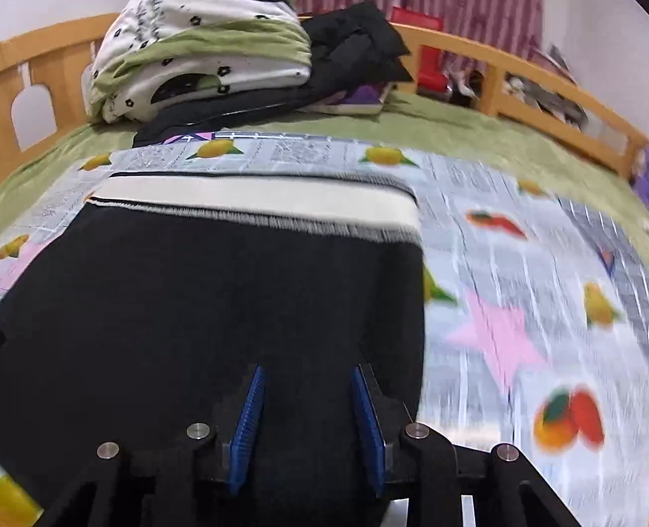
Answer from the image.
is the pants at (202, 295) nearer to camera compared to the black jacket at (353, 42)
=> yes
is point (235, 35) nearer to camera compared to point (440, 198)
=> no
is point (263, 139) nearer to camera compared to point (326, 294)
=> no
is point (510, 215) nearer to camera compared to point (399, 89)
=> yes
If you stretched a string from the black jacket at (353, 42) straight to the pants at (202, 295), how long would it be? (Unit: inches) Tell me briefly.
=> Around 26.5 inches, point to point.
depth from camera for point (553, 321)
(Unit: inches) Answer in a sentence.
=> Point (553, 321) sits about 8.7 inches away.
